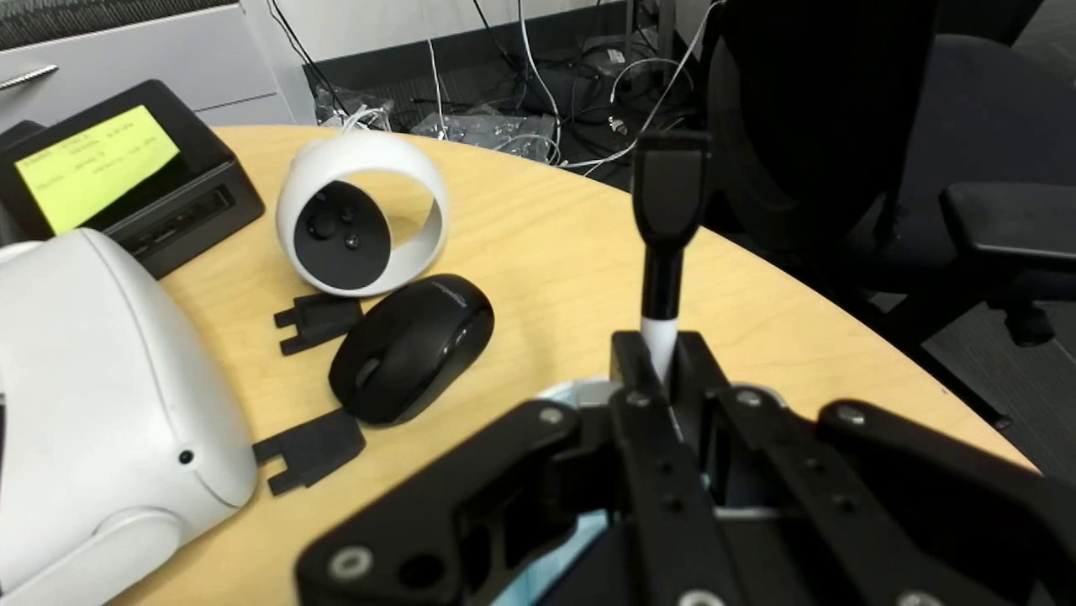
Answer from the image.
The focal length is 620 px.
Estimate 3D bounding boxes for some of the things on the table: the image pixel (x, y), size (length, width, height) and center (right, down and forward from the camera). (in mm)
1. black computer mouse: [415, 342], [89, 55, 31], [-65, 26, 330] mm

